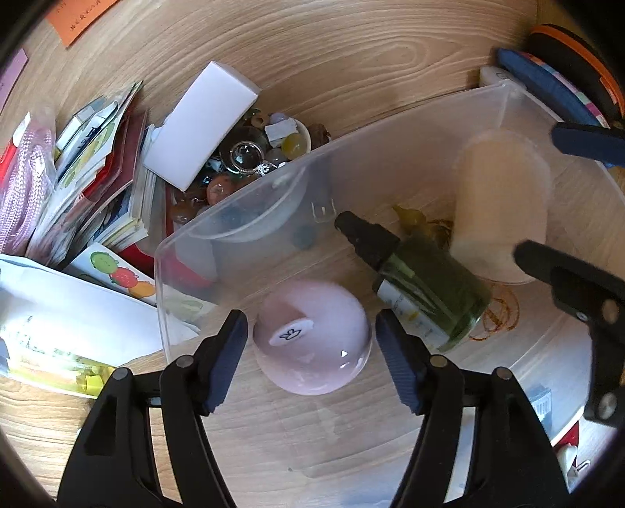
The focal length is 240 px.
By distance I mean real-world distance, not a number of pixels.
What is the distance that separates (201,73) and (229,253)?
0.111 metres

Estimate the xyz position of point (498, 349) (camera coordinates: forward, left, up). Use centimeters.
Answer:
(10.6, -11.3, -5.8)

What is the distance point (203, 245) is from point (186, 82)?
0.127m

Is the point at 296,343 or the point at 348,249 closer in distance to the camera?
the point at 296,343

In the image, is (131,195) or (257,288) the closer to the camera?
(131,195)

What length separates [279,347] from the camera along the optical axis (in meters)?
0.100

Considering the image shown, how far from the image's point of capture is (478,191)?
0.303 ft

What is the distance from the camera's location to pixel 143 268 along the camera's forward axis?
11.2cm

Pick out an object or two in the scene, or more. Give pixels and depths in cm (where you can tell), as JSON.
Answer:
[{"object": "clear bin", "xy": [410, 129]}, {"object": "green bottle", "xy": [426, 293], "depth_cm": 9.6}, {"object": "pink round jar", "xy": [311, 338], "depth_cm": 10.0}]

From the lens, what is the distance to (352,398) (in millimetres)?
122

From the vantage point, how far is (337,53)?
148 millimetres

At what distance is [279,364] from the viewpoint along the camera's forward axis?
0.333 ft

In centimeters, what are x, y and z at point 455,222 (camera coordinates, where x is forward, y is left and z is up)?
(10.7, -7.3, 1.6)

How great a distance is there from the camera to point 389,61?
163mm

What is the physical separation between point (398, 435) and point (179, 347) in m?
0.174

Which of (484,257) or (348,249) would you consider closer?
(484,257)

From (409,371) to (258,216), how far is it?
104mm

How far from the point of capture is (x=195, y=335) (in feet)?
0.540
